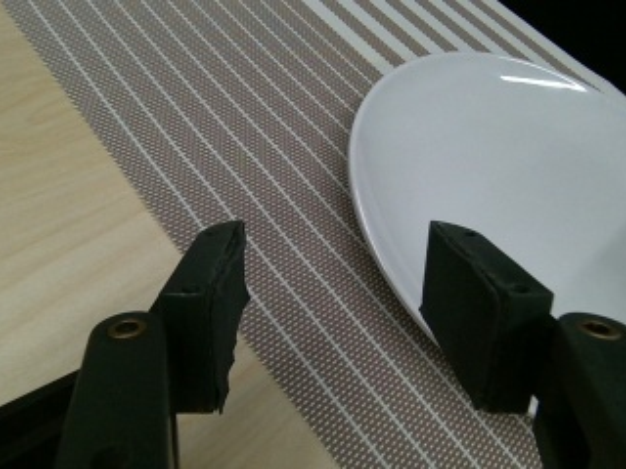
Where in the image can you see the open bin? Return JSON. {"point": null}
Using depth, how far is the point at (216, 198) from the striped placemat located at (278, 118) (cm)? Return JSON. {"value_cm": 5.8}
